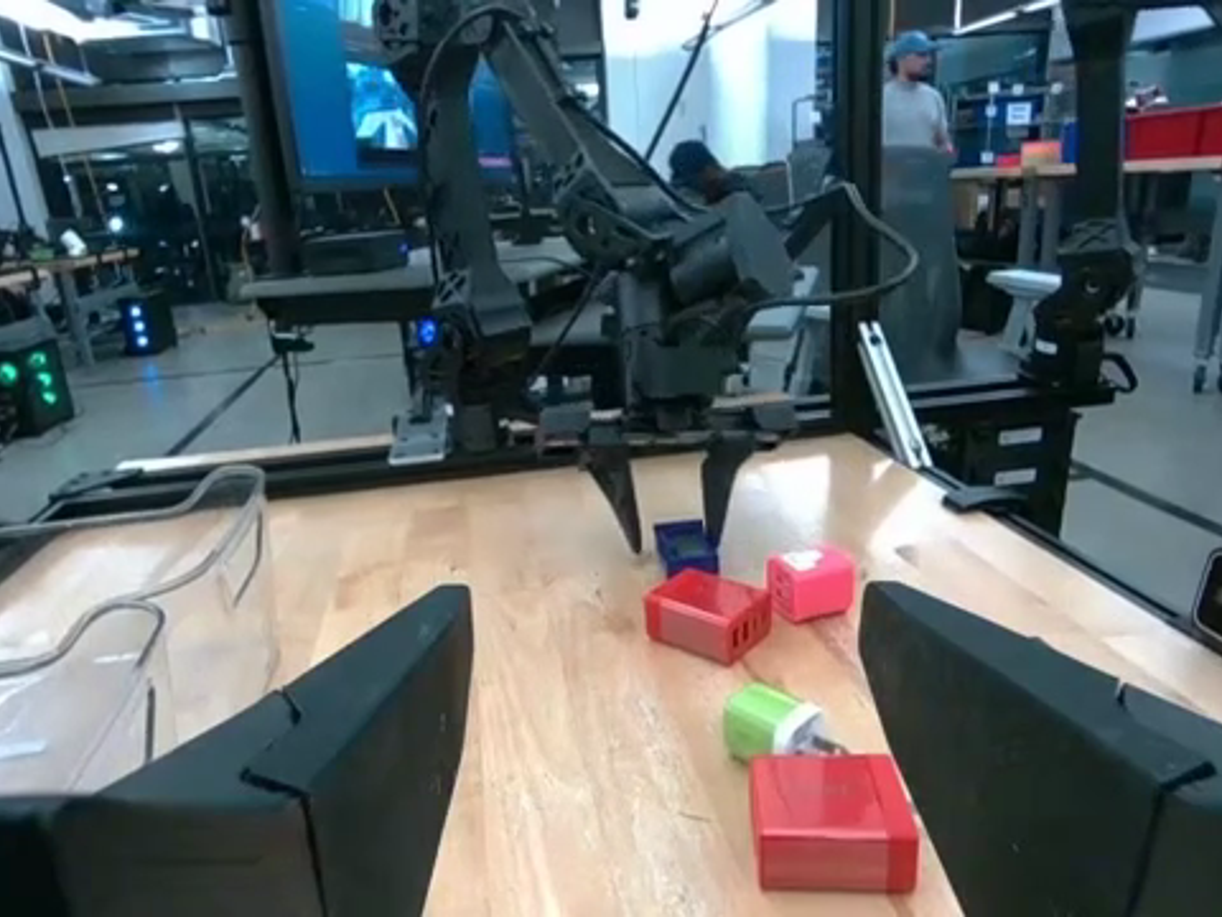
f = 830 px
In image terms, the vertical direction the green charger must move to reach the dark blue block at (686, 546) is up.
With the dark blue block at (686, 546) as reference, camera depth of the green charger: closer.
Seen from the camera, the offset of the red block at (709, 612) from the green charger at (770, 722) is 1.2 cm left, 2.9 cm up and 9.4 cm forward.
